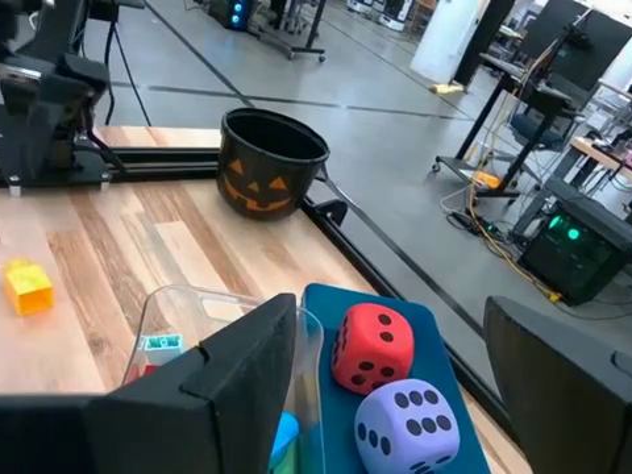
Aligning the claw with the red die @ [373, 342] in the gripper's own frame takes 13 mm right and 222 mm down.
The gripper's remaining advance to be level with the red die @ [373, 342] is 315 mm.
